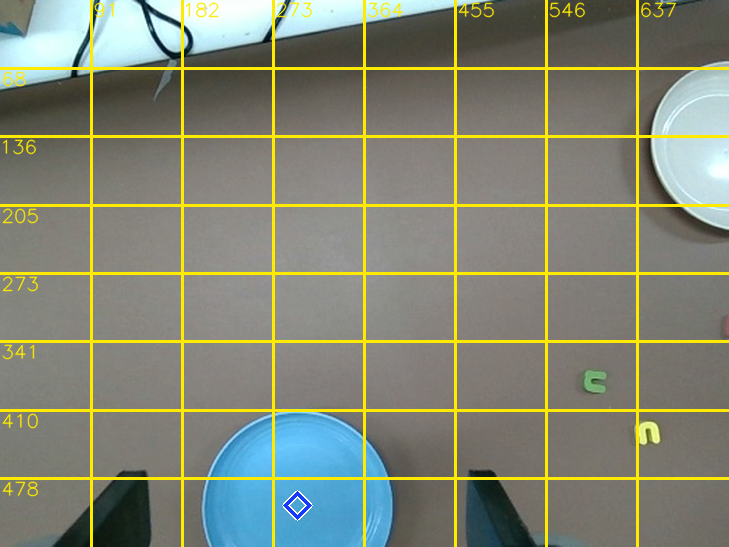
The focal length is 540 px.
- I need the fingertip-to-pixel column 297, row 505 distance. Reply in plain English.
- That's about 44.9 cm.
